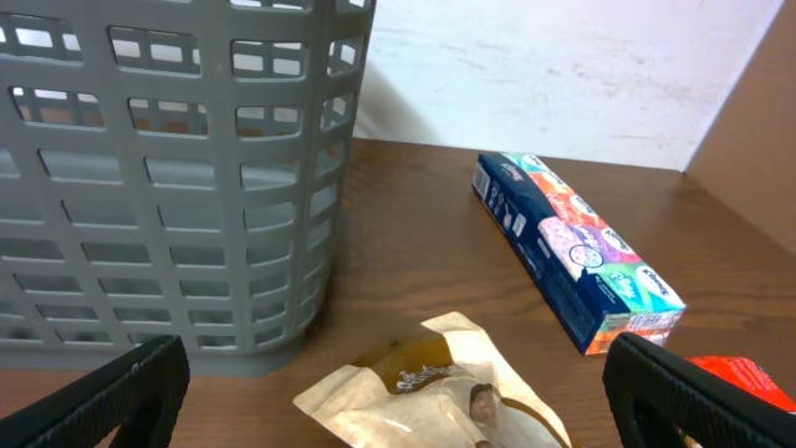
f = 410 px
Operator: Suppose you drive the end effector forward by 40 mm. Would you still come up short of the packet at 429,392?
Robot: Yes
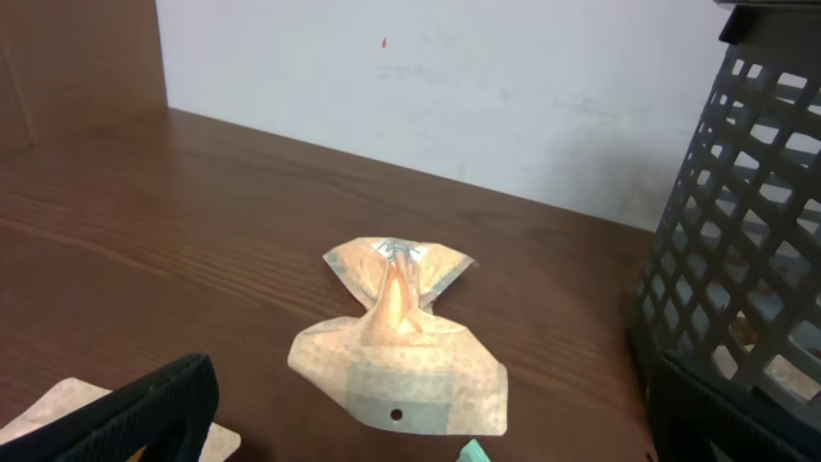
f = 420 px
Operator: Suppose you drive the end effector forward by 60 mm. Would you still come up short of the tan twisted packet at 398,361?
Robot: Yes
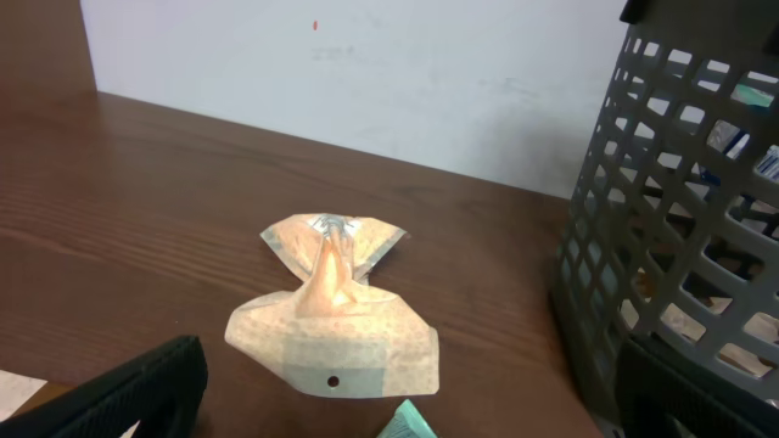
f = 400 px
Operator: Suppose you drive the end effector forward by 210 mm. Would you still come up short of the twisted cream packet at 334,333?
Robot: No
